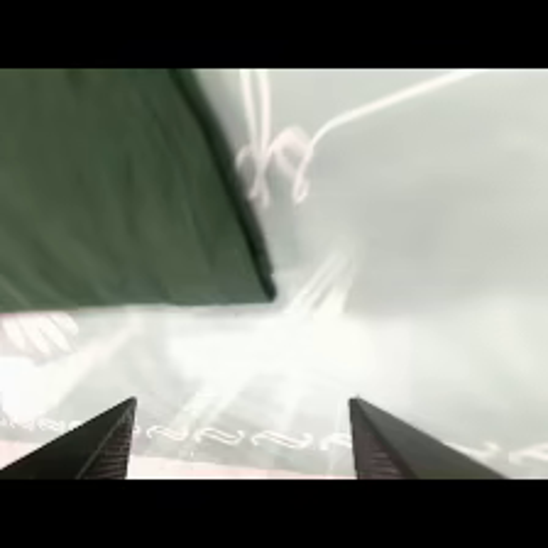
Q1. distance from camera to the spot at pixel (314, 414)? No need to be exact.
A1. 9 inches

Q2. What depth does the camera see the spot at pixel (160, 182) at? No need to be exact.
A2. 7 inches

Q3. distance camera the spot at pixel (348, 91)
No need to be exact.
A3. 6 inches

